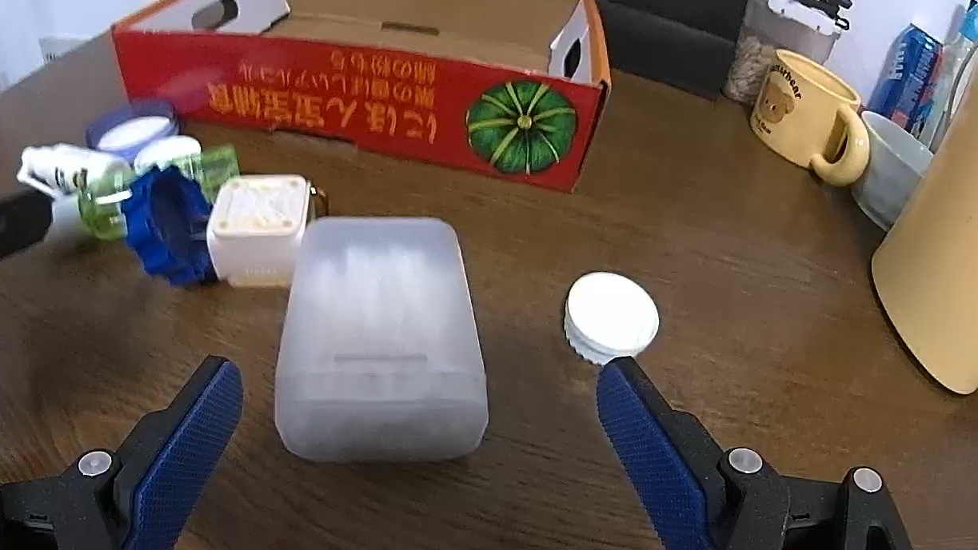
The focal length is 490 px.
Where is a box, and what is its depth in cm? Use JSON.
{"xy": [488, 75], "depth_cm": 23.6}
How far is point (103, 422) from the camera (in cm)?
14.9
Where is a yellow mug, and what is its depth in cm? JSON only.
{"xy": [808, 111], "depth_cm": 30.4}
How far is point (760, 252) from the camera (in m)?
0.246
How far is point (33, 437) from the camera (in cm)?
13.6
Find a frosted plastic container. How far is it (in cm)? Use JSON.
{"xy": [381, 374], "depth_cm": 13.6}
